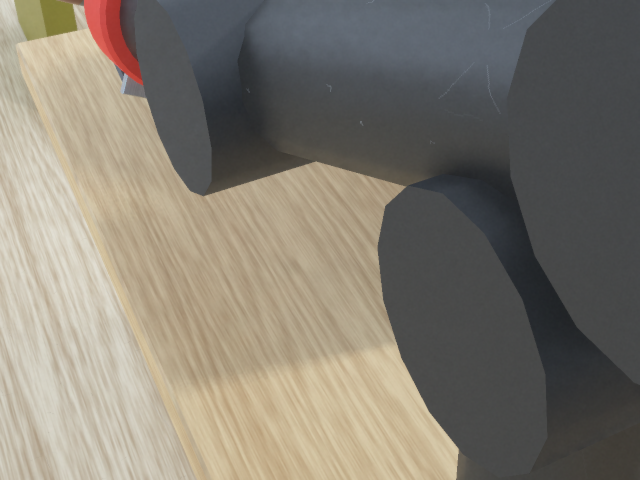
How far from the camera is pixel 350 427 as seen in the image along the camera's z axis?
1.680 feet

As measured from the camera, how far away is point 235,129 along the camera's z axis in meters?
0.380

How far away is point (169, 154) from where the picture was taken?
0.438m

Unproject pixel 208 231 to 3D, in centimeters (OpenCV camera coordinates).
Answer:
(-6.8, -0.5, 63.8)

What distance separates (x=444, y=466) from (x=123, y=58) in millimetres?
254

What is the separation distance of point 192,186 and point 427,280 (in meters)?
0.164

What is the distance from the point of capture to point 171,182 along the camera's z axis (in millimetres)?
680

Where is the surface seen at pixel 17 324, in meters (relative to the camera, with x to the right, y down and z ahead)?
(-0.509, 0.142, 1.767)

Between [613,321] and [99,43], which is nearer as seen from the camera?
[613,321]

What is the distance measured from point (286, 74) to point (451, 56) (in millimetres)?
91

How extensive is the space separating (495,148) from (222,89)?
0.497 feet

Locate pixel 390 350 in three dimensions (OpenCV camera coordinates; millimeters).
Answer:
(37, 58, 553)

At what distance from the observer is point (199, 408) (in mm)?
524

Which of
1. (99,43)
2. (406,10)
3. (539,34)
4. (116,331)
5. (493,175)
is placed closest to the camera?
(539,34)

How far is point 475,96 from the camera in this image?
250mm

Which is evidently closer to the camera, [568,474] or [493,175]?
[493,175]

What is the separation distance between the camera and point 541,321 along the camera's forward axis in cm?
23.9

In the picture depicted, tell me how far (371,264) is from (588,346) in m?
0.368

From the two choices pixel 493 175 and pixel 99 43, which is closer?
pixel 493 175

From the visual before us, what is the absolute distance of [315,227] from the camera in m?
0.639

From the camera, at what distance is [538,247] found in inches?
8.85

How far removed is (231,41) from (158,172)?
324 mm

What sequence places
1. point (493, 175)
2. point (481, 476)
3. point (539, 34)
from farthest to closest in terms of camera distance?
point (481, 476) → point (493, 175) → point (539, 34)
